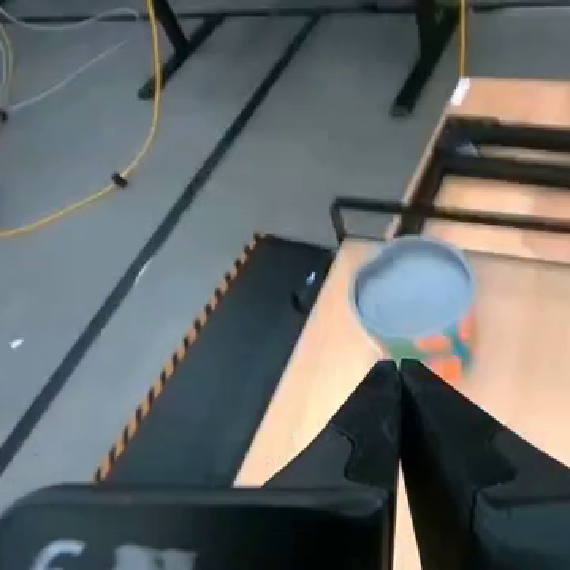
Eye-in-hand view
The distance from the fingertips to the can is 0.157 metres.
